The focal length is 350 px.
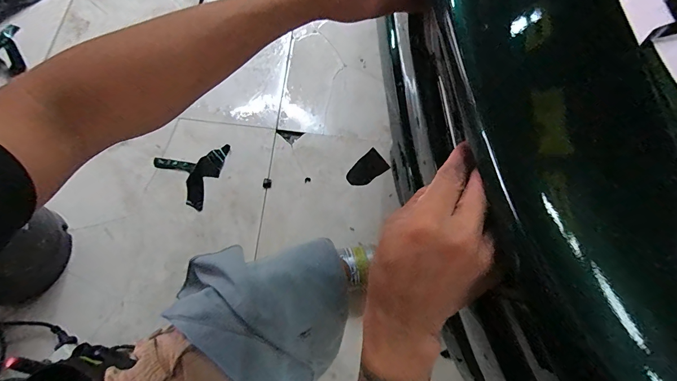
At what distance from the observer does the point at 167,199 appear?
796mm

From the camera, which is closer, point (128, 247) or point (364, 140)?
point (128, 247)

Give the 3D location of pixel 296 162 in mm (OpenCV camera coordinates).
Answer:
(-103, -68, 858)

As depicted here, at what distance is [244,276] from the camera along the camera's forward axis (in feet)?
1.555

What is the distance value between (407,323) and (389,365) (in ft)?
0.097

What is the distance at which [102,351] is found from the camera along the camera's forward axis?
54.9 cm

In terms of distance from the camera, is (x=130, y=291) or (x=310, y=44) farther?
(x=310, y=44)

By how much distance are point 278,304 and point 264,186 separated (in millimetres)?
417

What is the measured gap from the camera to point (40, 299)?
701 millimetres

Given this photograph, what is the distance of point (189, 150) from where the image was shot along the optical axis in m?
0.833

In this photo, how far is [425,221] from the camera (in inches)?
8.05

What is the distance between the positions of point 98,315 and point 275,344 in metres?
0.490

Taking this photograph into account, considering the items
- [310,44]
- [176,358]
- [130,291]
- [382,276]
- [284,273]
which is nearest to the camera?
[382,276]

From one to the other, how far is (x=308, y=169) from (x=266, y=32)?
56.6cm

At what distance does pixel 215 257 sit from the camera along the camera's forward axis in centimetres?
51.2

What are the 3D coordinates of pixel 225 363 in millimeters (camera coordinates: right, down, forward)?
(-135, 207, 420)

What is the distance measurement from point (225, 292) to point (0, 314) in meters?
0.537

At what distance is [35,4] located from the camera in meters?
0.951

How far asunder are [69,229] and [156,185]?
7.59 inches

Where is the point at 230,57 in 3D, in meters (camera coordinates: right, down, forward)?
(-0.090, -0.112, 0.294)

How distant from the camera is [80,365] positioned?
0.513 metres

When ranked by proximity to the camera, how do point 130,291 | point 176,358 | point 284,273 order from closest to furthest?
point 176,358
point 284,273
point 130,291

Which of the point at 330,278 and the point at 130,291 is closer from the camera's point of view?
the point at 330,278
